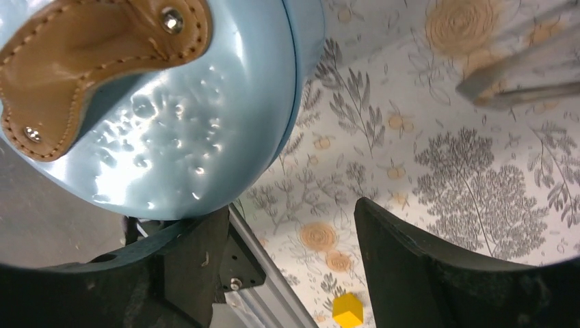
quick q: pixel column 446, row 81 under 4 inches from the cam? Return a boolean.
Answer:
false
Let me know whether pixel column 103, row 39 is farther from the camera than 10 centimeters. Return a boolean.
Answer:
false
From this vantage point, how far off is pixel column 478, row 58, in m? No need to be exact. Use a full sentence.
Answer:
In camera coordinates, pixel column 478, row 58 has a depth of 0.20 meters.
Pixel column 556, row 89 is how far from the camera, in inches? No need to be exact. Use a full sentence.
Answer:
The z-distance from the camera to pixel column 556, row 89 is 8 inches.
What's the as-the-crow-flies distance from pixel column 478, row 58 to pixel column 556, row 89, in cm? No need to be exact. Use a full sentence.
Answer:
The direct distance between pixel column 478, row 58 and pixel column 556, row 89 works out to 6 centimeters.
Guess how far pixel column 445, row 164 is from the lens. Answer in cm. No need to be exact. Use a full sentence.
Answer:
From where the picture was taken, pixel column 445, row 164 is about 25 centimeters away.
